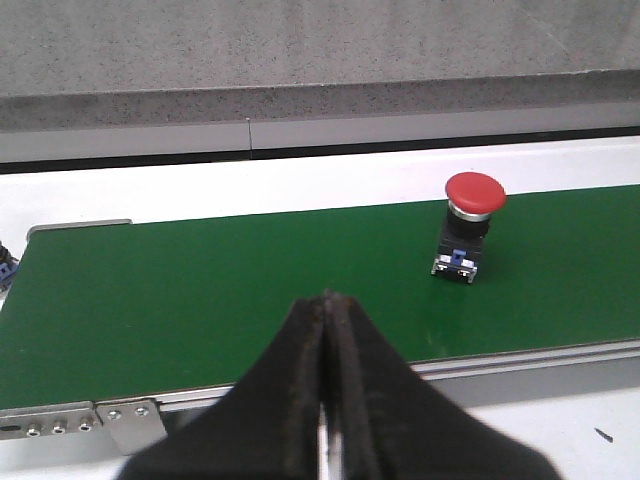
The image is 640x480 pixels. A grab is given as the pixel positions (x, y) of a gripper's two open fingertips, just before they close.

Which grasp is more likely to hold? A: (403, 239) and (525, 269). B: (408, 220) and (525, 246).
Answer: B

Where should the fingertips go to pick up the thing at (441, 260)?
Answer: [[423, 211], [511, 234]]

